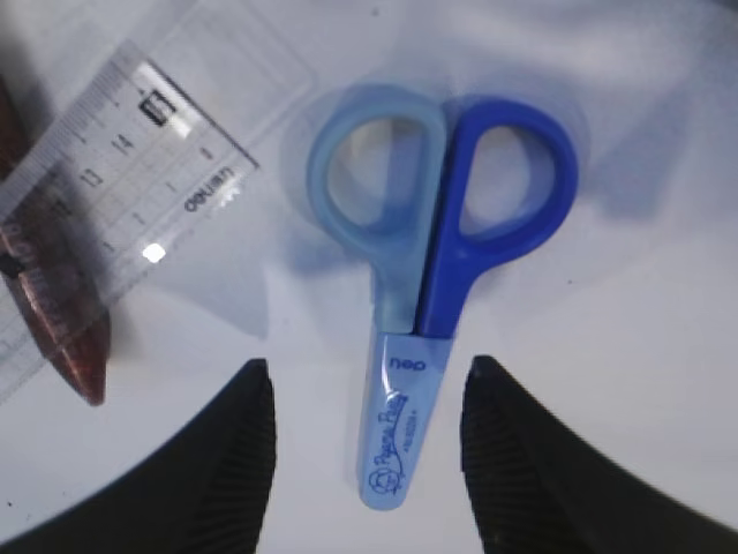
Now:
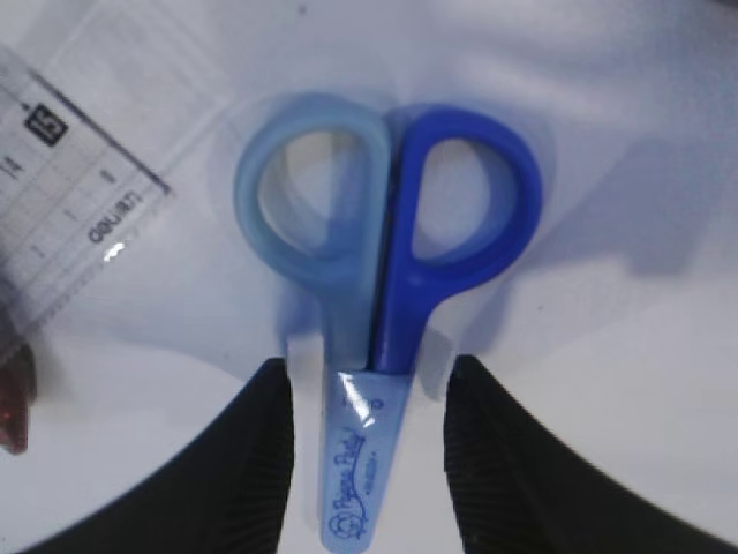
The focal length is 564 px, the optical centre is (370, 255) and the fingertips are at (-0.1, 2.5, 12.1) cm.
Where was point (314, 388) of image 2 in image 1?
[361, 353]
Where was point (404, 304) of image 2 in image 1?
[449, 275]
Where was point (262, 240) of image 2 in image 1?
[328, 215]
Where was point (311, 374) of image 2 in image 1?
[360, 340]
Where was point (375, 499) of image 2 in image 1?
[412, 455]
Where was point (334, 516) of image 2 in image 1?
[374, 471]
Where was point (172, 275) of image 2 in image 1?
[244, 246]
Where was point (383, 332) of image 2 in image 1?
[428, 300]
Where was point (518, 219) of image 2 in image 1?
[554, 199]
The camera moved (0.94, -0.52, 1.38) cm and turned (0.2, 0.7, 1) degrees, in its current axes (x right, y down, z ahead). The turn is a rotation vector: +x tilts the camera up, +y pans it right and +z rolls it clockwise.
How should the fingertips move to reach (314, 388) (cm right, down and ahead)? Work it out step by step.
Match in image 1: (361, 353)
Lens distortion: small
Corrected for the turn = (361, 353) rotated by (-0.2, -0.7, -1) degrees = (356, 355)
Disparity in x = 356 − 314 = 42 px
Pixels from centre = 356 − 370 = -14 px
Depth = (focal length × move right − pixels from centre × move ahead) ÷ disparity = (564 × 0.94 − (-14) × 1.38) ÷ 42 = (530.16 − (-19.32)) ÷ 42 = 549.48 ÷ 42 = 13.1 cm
Right of the camera = (x − centre x) × depth ÷ focal length = (314 − 370) × 13.1 ÷ 564 = -1.3 cm
Down from the camera = (y − centre y) × depth ÷ focal length = (388 − 255) × 13.1 ÷ 564 = 3.1 cm
Offset = (right, down, depth) − fingertips = (-1.3, 3.1, 13.1) − (-0.1, 2.5, 12.1) = (-1.2, 0.6, 1.0) cm
Between the fingers? maybe
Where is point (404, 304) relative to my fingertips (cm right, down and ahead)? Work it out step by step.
Match in image 1: (449, 275)
Lens distortion: small
Corrected for the turn = (449, 275) rotated by (-0.2, -0.7, -1) degrees = (442, 276)
Disparity in x = 442 − 404 = 38 px
Pixels from centre = 442 − 370 = 72 px
Depth = (focal length × move right − pixels from centre × move ahead) ÷ disparity = (564 × 0.94 − 72 × 1.38) ÷ 38 = (530.16 − 99.36) ÷ 38 = 430.8 ÷ 38 = 11.3 cm
Right of the camera = (x − centre x) × depth ÷ focal length = (404 − 370) × 11.3 ÷ 564 = 0.7 cm
Down from the camera = (y − centre y) × depth ÷ focal length = (304 − 255) × 11.3 ÷ 564 = 1.0 cm
Offset = (right, down, depth) − fingertips = (0.7, 1.0, 11.3) − (-0.1, 2.5, 12.1) = (0.8, -1.5, -0.8) cm
Between the fingers? maybe
